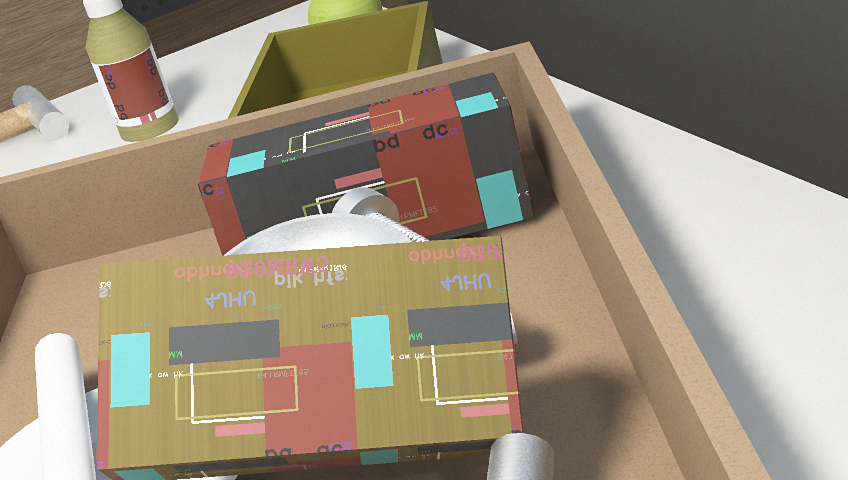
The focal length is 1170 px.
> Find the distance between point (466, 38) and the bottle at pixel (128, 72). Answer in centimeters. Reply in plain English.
Looks like 39.2cm.
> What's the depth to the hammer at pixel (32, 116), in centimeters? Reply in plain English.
It's 108.3cm away.
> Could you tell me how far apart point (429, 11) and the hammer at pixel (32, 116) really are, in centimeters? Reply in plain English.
That's roughly 38.7cm.
